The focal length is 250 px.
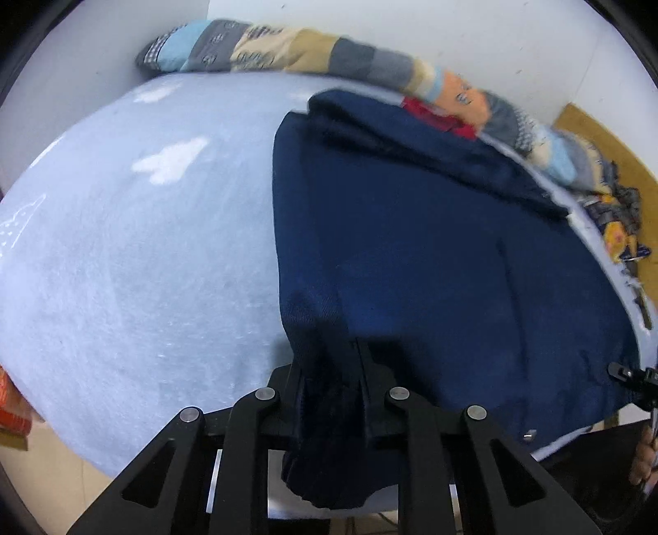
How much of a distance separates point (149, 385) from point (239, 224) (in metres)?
0.178

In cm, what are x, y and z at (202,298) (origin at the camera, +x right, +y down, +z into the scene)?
(-10.8, 1.8, 19.9)

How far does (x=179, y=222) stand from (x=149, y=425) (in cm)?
20.1

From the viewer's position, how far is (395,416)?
0.236 ft

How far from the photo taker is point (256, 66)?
0.517 metres

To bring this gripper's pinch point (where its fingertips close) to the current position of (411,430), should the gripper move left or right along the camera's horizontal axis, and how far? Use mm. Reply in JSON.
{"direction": "right", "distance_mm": 23}

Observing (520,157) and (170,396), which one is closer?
(170,396)

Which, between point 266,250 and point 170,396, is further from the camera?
point 266,250

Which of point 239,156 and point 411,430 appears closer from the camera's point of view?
point 411,430

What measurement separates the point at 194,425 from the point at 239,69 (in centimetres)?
80.8

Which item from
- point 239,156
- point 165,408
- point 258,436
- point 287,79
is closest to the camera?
point 258,436

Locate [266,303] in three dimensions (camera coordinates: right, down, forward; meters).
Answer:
(-0.053, 0.021, 0.208)

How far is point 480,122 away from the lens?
57.8 centimetres

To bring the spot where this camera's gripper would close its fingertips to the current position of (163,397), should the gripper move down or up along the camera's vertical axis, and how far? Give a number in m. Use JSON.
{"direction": "down", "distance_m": 0.053}

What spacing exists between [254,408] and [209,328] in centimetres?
13.6

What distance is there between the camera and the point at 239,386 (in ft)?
0.546

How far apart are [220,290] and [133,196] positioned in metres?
0.190

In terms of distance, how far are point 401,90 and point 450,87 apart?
0.183 m

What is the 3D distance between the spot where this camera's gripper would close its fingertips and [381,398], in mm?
54

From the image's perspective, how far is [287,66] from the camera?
1.730 ft

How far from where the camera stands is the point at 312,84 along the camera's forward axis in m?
0.516

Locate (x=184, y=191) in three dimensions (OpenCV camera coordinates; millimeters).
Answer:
(-176, -103, 261)

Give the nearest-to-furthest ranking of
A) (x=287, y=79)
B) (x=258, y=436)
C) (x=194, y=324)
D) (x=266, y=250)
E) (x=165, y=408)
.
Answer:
(x=258, y=436) → (x=165, y=408) → (x=194, y=324) → (x=266, y=250) → (x=287, y=79)

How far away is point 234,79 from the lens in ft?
1.590

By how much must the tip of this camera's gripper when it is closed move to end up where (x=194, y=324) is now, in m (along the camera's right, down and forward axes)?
(-0.109, 0.003, 0.054)

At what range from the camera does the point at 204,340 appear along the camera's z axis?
18.0 cm

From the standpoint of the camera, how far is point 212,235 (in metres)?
0.238
